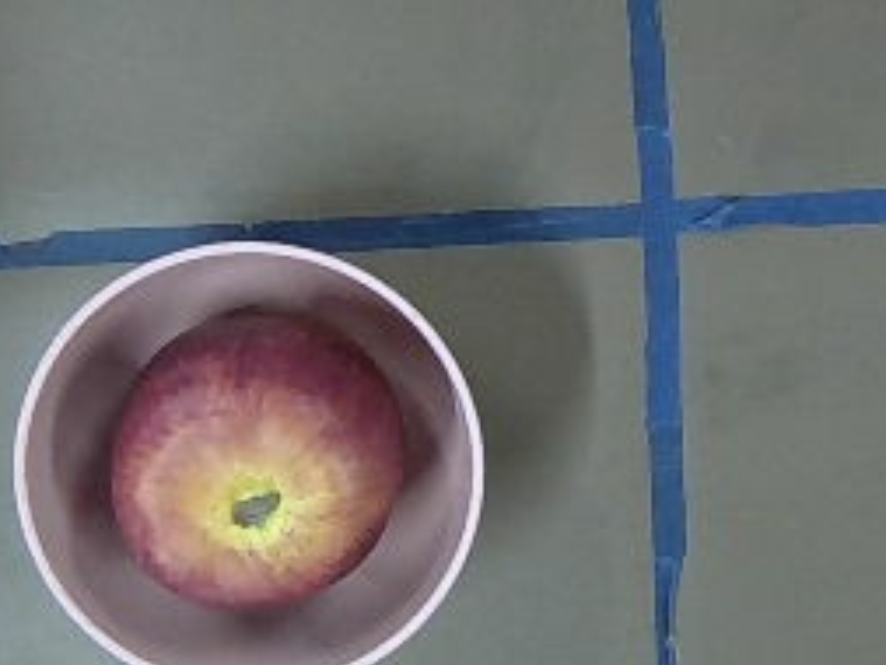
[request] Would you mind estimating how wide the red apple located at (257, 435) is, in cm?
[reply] 7.4
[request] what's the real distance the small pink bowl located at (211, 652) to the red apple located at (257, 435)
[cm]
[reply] 6.7
